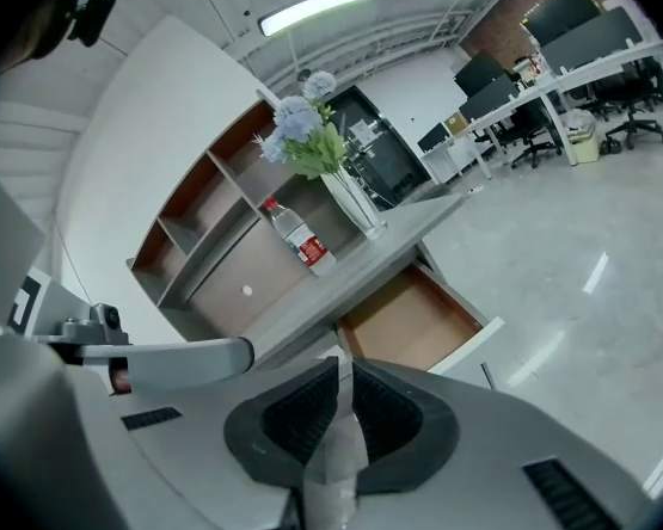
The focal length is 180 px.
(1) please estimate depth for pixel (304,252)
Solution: 422 millimetres
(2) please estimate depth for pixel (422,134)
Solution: 2966 millimetres
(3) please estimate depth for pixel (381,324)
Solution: 328 millimetres
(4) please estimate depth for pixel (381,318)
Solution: 337 millimetres
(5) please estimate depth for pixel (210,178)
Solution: 611 millimetres
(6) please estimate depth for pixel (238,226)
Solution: 651 millimetres
